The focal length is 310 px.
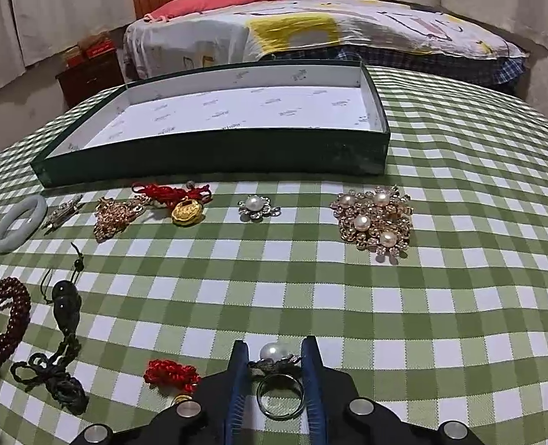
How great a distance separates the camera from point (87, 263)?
0.177 m

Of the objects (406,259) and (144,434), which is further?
(406,259)

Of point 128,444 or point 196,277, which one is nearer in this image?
point 128,444

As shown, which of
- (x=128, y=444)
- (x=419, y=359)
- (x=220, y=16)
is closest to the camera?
(x=128, y=444)

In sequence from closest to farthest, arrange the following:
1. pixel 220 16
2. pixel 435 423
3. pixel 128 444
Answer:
pixel 128 444, pixel 435 423, pixel 220 16

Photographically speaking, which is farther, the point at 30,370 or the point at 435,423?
the point at 30,370

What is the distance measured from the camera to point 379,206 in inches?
6.80

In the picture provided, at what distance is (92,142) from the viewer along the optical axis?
328 mm

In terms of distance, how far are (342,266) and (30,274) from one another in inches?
8.59

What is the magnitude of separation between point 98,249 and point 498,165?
0.331m

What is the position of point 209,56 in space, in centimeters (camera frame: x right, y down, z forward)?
(-16.8, -44.7, 72.9)

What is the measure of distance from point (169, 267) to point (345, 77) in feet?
1.025

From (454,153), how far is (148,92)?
15.49 inches

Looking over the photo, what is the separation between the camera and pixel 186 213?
190 mm

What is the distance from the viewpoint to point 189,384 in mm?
110

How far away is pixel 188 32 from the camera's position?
0.807 meters

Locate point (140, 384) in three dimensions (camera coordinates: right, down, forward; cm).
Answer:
(-6.1, 7.1, 11.6)

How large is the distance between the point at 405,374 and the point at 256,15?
807mm

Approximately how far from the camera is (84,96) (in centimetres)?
179.1

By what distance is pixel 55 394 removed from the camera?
0.104 metres

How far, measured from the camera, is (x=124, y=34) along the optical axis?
1.887 m

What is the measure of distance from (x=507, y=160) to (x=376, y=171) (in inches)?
6.13

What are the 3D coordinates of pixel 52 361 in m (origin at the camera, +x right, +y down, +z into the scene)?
(-0.119, 0.068, 0.121)
